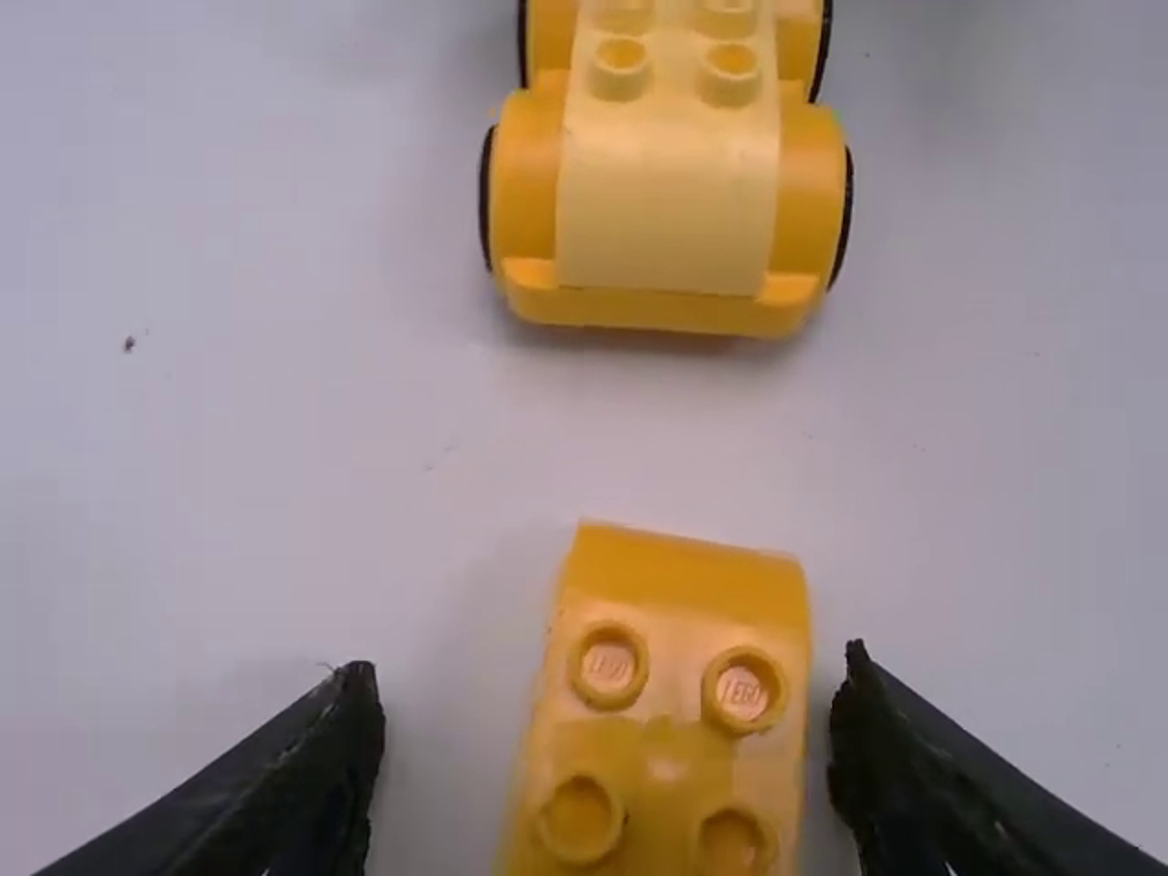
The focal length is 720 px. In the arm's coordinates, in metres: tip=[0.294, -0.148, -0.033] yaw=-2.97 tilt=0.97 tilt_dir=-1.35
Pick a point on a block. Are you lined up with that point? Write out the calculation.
Block: at (672, 778)
Spot straight below the gripper: (603, 703)
Offset right in the image: about 0.008 m
Offset up in the image: about -0.010 m
Image right, in the arm's axes = (cos(yaw), sin(yaw)) = (cos(-2.97), sin(-2.97)) = (-0.985, -0.171)
Image up, in the arm's axes = (-sin(yaw), cos(yaw)) = (0.171, -0.985)
Move = offset right * image right + offset up * image up = 0.008 * (-0.985, -0.171) + (-0.010) * (0.171, -0.985) = (-0.010, 0.008) m
New position = tip + move = (0.294, -0.148) + (-0.010, 0.008) = (0.284, -0.140) m
Length of the move = sqrt((-0.010)^2 + 0.008^2) = 0.013 m
Lined up (within 0.02 m)? 0.013 < 0.02, so yes
